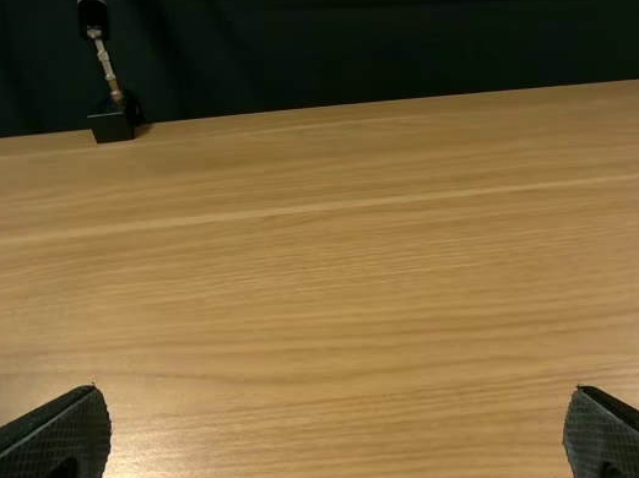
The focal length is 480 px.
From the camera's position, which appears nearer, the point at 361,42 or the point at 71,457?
the point at 71,457

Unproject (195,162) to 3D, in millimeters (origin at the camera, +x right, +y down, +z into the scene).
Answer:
(-130, -81, 506)

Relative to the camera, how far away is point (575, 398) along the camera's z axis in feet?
0.294

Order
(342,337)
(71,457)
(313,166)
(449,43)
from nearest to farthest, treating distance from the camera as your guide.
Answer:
(71,457)
(342,337)
(313,166)
(449,43)

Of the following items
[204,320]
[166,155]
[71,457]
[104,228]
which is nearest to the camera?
[71,457]

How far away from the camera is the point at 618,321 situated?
0.283 metres

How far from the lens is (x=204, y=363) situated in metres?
0.290

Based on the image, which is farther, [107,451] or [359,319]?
[359,319]

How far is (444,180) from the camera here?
433mm

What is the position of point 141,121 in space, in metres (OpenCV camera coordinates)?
(-0.229, -0.152, 0.620)

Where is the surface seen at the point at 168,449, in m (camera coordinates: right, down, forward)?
(-0.078, 0.108, 0.246)

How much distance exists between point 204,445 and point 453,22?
1.991 feet

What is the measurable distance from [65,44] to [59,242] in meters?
0.359

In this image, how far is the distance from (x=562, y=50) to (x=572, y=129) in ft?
0.749

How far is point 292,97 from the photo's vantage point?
2.284 ft

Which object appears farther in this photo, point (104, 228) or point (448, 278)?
point (104, 228)

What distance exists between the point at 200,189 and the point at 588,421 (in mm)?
418

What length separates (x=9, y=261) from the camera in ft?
1.290

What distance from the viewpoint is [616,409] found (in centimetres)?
7.7

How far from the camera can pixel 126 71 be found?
67.9cm

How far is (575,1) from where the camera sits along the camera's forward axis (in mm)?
616

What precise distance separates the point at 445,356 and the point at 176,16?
1.898 feet

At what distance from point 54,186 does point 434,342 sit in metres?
0.415
